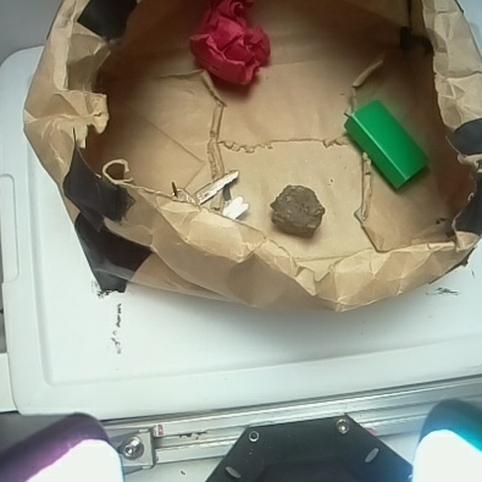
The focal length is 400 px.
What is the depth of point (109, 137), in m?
0.31
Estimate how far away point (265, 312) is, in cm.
28.8
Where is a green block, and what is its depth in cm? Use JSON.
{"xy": [388, 142], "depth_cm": 27.7}
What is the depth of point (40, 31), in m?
0.30
